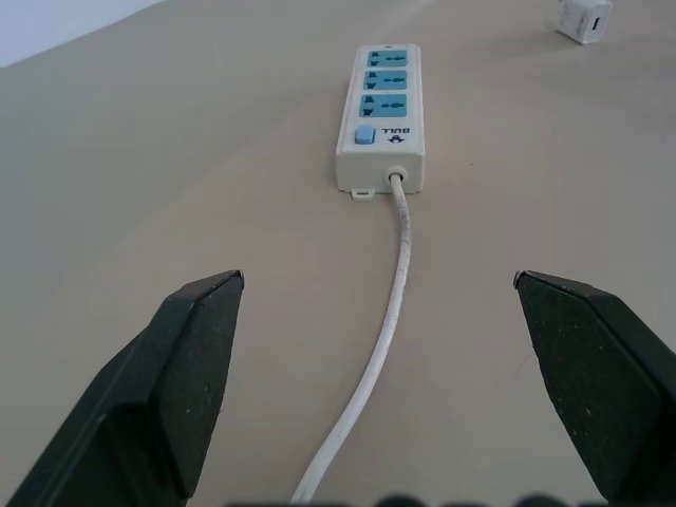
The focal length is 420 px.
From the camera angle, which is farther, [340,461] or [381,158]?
[381,158]

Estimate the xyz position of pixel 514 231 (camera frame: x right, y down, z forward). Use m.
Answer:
(0.106, -0.014, 0.248)

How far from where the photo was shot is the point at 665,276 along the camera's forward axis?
221 mm

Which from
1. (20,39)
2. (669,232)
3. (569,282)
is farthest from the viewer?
(20,39)

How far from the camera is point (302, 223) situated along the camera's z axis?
0.868 feet

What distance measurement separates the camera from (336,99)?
374mm

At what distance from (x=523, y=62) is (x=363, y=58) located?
178 mm

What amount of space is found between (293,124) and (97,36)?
1.218 feet

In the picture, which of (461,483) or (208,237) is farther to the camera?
(208,237)

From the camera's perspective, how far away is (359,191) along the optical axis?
272mm

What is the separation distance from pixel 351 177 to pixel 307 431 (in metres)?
0.157

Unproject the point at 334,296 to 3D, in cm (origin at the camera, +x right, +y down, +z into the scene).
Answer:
(-0.2, 2.2, 22.0)

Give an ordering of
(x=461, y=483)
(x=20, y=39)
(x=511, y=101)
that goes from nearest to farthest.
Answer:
(x=461, y=483), (x=511, y=101), (x=20, y=39)

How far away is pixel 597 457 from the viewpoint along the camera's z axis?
0.071 m

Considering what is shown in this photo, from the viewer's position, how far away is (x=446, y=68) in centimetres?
40.7

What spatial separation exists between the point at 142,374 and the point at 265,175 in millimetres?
254

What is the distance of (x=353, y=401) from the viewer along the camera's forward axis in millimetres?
172

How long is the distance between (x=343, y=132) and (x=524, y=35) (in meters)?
0.314

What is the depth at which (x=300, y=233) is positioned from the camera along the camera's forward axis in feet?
0.845

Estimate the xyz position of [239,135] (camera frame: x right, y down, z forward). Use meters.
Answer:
(-0.081, -0.099, 0.341)

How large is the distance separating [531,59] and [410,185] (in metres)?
0.254

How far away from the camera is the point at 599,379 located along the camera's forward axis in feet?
0.231

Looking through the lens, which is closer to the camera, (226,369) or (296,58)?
(226,369)
